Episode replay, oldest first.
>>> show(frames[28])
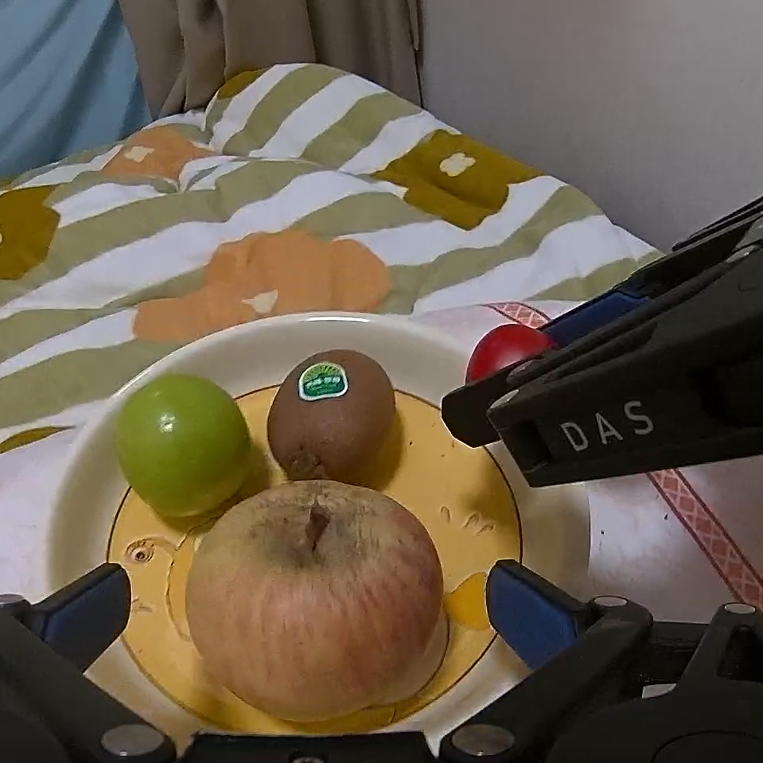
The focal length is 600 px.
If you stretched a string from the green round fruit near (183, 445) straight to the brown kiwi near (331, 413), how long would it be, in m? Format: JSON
{"result_m": 0.055}
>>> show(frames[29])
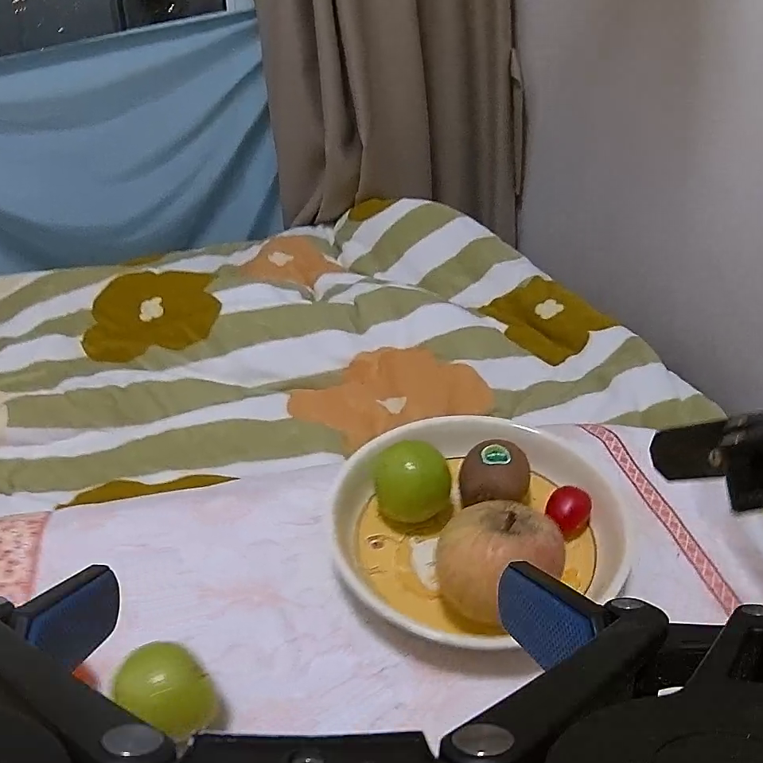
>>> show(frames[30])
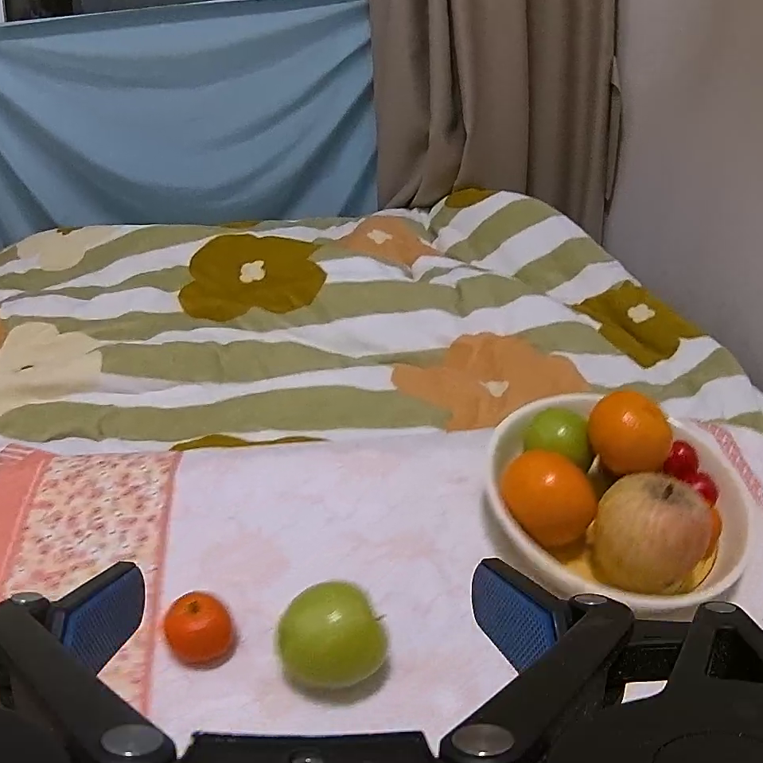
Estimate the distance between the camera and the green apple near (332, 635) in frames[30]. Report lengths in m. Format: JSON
{"result_m": 0.270}
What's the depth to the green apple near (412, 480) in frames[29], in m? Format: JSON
{"result_m": 0.372}
